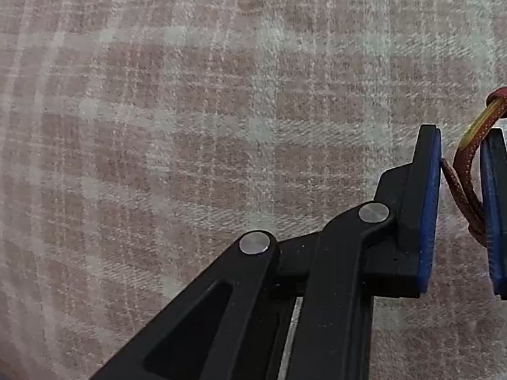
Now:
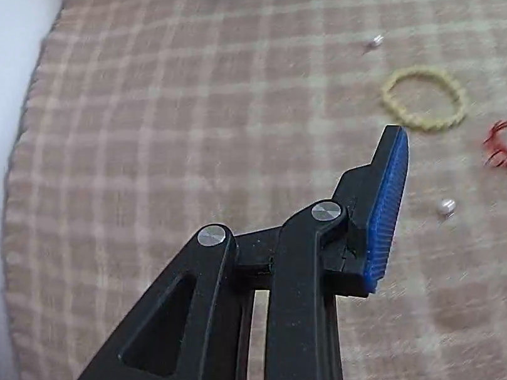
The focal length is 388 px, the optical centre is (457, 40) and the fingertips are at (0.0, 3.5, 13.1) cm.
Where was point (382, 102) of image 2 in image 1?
out of view
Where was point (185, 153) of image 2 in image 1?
out of view
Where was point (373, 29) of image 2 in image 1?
out of view
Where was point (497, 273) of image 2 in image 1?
out of view
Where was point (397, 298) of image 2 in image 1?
[456, 57]
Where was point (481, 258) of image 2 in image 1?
out of view
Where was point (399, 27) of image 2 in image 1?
out of view
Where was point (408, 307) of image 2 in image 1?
[469, 74]
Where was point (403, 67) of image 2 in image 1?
out of view
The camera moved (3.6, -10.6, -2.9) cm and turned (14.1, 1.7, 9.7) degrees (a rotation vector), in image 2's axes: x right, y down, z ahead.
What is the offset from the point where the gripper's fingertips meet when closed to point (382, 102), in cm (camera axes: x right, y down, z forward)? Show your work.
Same point in image 1: out of view, so can't triangulate
Depth ≈ 27.9 cm
Right of the camera = (x - centre x) * depth / focal length = (382 - 457) * 27.9 / 388 = -5.4 cm
Down from the camera = (y - centre y) * depth / focal length = (102 - 40) * 27.9 / 388 = 4.5 cm
From the fingertips = (right, down, depth) - fingertips = (-5.4, 4.5, 27.9) - (0.0, 3.5, 13.1) = (-5.4, 1.0, 14.8) cm
Between the fingers? no
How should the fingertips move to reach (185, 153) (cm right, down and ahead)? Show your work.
Same point in image 1: out of view, so can't triangulate
Depth ≈ 22.2 cm
Right of the camera ≈ -19.8 cm
Down from the camera ≈ 8.2 cm
From the fingertips = (right, down, depth) - fingertips = (-19.8, 8.2, 22.2) - (0.0, 3.5, 13.1) = (-19.8, 4.7, 9.1) cm
Between the fingers? no
